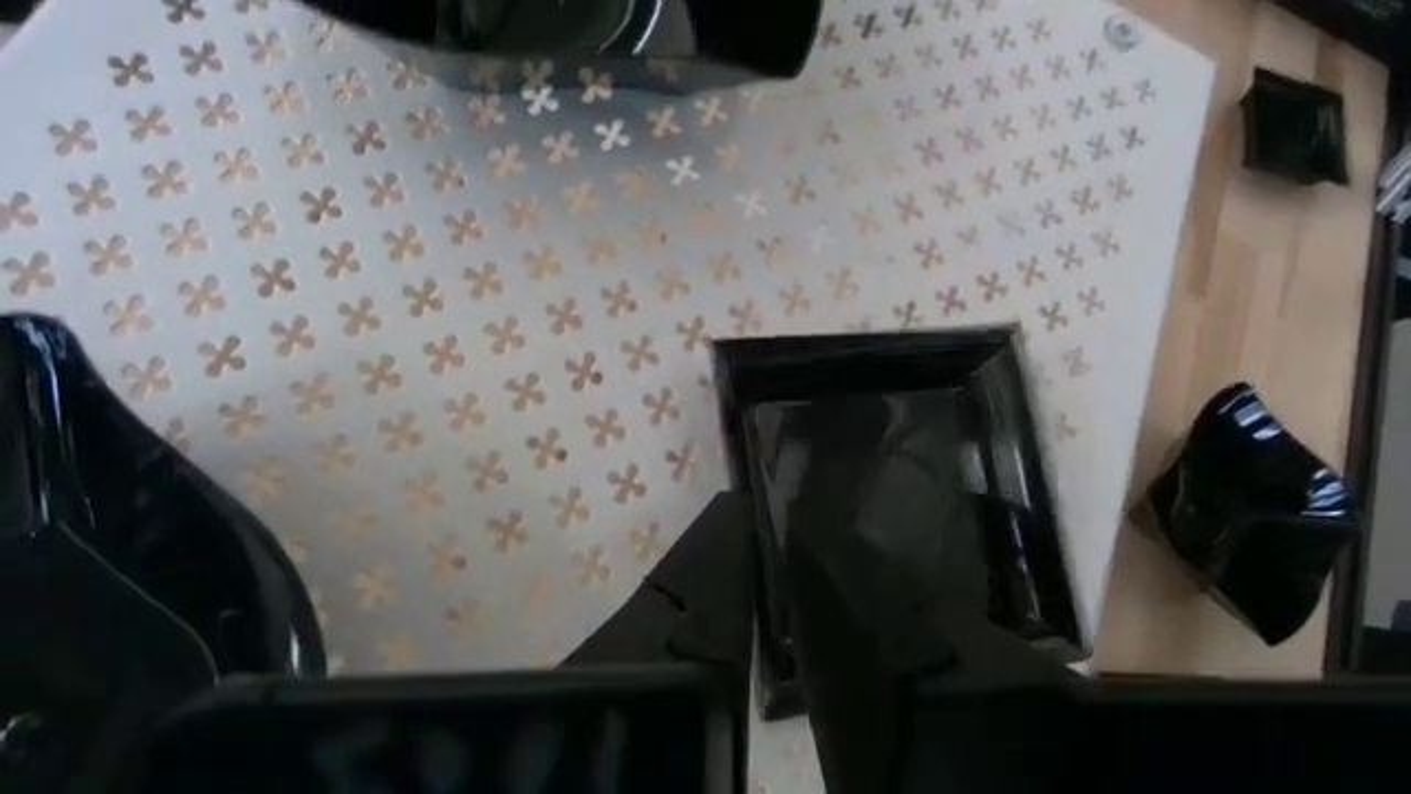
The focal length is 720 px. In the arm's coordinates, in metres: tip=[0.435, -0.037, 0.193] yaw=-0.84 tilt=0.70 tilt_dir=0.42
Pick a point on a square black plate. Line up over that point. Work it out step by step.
Square black plate: pixel (896, 519)
Where the gripper would land: (732, 546)
Error right in the image ≈ 0.029 m
Error up in the image ≈ 0.005 m
Image right, in the arm's axes = (cos(yaw), sin(yaw)) = (cos(-0.84), sin(-0.84)) = (0.667, -0.745)
Image up, in the arm's axes = (-sin(yaw), cos(yaw)) = (0.745, 0.667)
Move = error right × image right + error up × image up = 0.029 × (0.667, -0.745) + 0.005 × (0.745, 0.667) = (0.023, -0.018) m
Target = tip + move = (0.435, -0.037) + (0.023, -0.018) = (0.458, -0.055) m
Distance to move = √(0.023² + (-0.018)²) = 0.029 m
Lined up already (within 0.02 m)? 0.029 ≥ 0.02, so no
